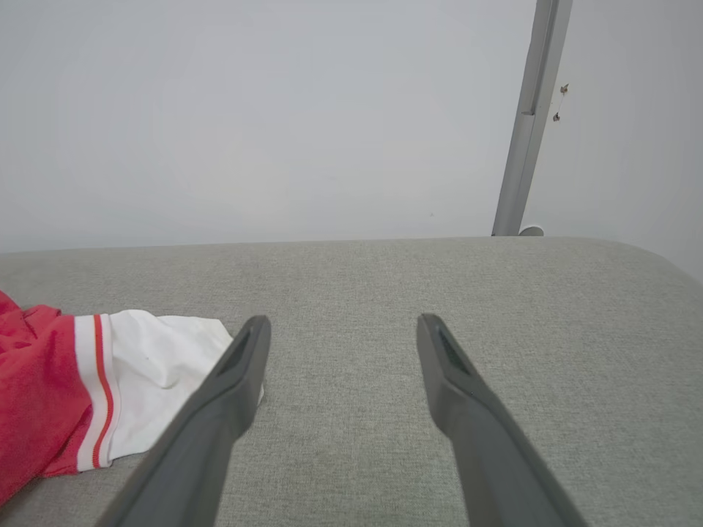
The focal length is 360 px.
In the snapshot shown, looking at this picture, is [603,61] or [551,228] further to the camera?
[551,228]

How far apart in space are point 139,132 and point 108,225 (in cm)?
18.6

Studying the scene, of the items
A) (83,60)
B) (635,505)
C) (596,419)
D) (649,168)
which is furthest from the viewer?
(649,168)

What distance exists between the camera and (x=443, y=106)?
0.51 meters

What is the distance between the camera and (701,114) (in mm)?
576

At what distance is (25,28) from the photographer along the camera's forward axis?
43.3 centimetres

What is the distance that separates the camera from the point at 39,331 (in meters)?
0.28

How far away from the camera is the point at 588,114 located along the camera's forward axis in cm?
57.8

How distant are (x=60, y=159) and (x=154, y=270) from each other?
12.78 inches

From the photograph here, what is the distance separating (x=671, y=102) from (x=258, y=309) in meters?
0.70

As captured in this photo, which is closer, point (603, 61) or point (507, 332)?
point (507, 332)

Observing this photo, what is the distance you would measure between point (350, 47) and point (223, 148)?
0.747 ft

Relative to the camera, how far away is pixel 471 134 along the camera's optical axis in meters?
0.53

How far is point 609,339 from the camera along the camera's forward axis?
0.29 meters

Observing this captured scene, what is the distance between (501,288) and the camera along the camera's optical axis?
341 mm

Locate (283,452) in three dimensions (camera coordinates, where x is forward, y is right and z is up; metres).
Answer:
(0.213, -0.040, -0.112)

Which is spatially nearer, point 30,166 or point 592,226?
point 30,166

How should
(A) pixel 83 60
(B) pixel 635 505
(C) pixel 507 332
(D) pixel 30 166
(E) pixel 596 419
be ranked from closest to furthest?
(B) pixel 635 505, (E) pixel 596 419, (C) pixel 507 332, (A) pixel 83 60, (D) pixel 30 166

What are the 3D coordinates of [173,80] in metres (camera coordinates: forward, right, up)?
(0.477, -0.241, 0.248)

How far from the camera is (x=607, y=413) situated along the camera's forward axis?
0.763ft

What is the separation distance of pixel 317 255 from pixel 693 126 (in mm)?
656

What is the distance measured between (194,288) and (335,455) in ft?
0.71

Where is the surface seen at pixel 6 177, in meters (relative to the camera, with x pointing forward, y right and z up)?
(0.546, -0.554, 0.139)
